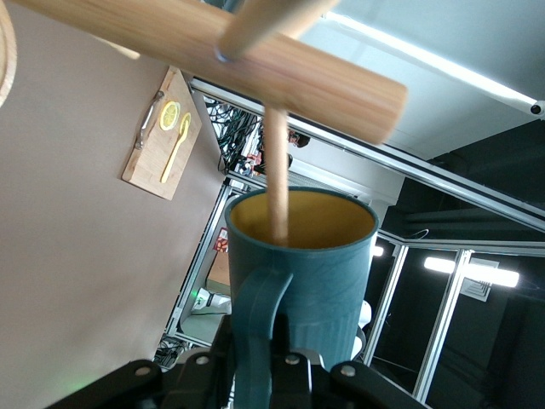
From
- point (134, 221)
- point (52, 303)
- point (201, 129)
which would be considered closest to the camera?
point (52, 303)

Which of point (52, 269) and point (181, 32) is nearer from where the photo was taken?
point (181, 32)

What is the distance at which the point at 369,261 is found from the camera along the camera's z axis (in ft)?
0.525

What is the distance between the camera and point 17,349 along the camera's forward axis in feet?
1.570

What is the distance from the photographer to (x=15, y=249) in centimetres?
39.3

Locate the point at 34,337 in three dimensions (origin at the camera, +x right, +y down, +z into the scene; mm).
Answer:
(-377, 203, 512)

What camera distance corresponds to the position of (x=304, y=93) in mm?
114

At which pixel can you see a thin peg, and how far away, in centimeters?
(277, 175), 14.3 centimeters

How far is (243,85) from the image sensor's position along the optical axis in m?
0.118

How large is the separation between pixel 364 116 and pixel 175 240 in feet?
4.081

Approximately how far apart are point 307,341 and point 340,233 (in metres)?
0.076

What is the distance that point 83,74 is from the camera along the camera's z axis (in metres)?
0.394

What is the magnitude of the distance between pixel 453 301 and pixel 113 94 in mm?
1412

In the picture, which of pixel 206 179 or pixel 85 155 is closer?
pixel 85 155

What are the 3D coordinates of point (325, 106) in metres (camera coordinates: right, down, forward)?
(0.018, -0.036, 0.116)

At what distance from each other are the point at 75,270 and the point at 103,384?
1.790ft

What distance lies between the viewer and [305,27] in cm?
12.9

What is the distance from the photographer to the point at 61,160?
1.363 ft
